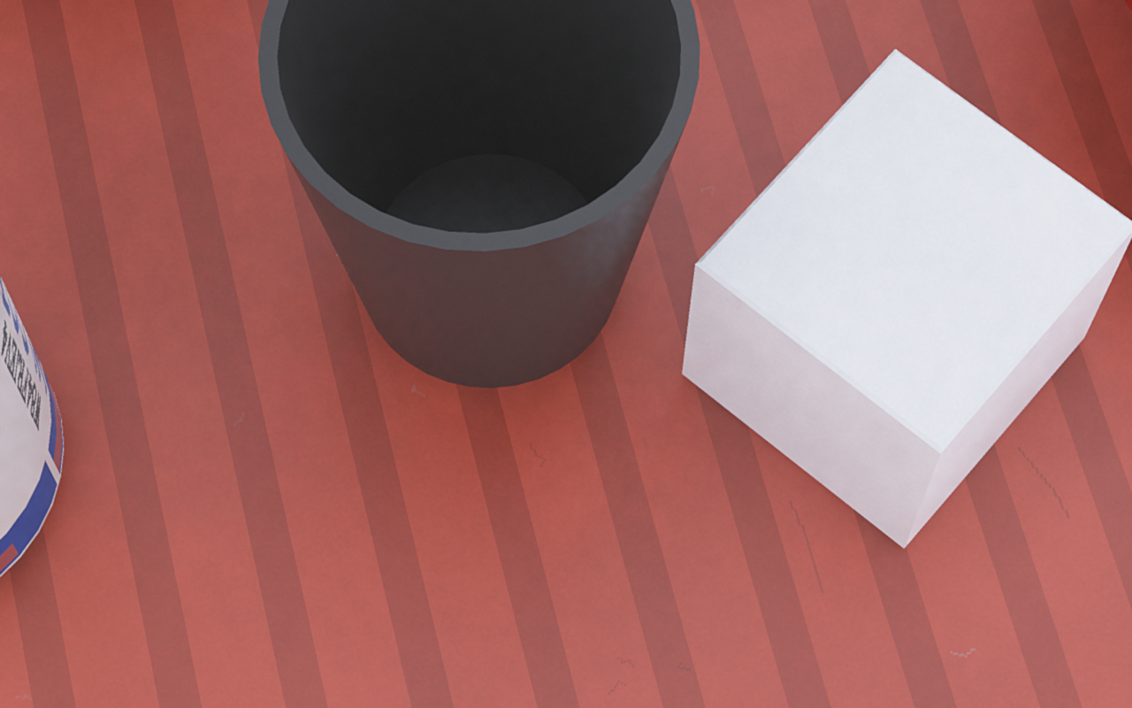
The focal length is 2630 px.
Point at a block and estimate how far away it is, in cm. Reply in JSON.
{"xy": [899, 295], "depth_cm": 43.1}
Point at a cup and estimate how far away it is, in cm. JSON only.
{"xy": [482, 162], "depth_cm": 49.0}
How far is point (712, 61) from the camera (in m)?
0.503
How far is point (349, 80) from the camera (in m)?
0.449
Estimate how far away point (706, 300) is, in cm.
44.2
